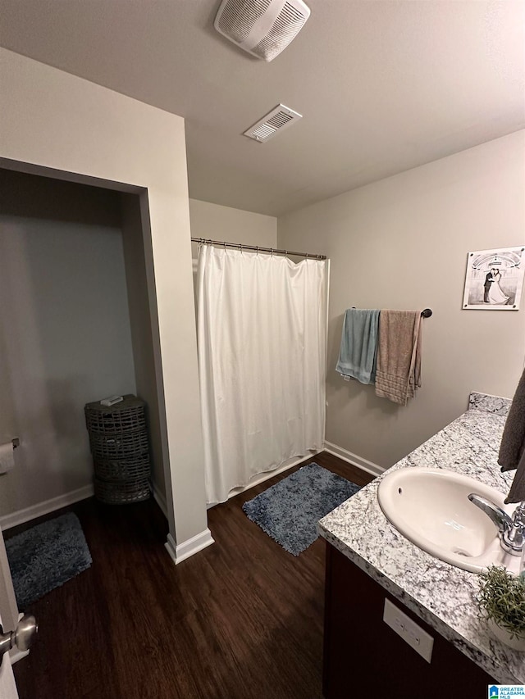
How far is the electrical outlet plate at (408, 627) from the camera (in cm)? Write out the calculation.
Endpoints: (383, 608), (432, 652)
Physical span ≈ 16.1 cm
Apparent span = √((432 − 383)² + (652 − 608)²) = 66 px
Focal length ≈ 270 px
Depth = focal length × physical span / apparent span = 270 × 16.1 / 66 = 65.9 cm
